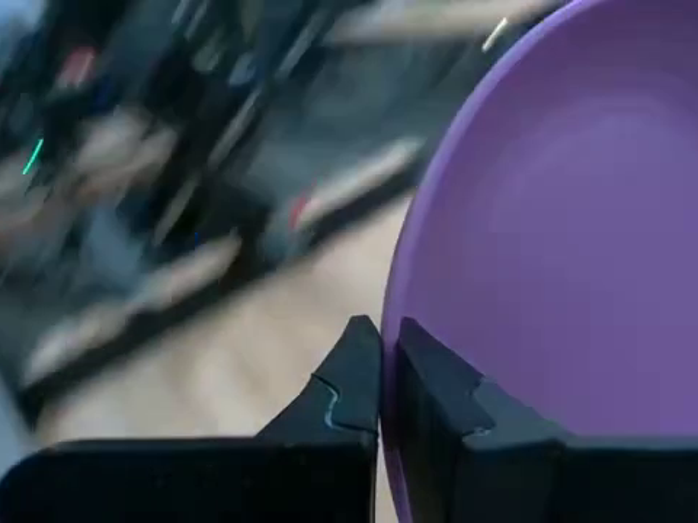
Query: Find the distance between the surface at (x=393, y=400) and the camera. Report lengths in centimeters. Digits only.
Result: 9.2
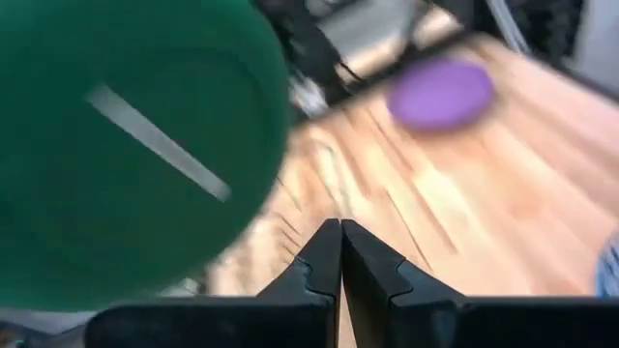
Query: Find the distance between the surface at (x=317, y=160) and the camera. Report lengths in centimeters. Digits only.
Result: 65.2
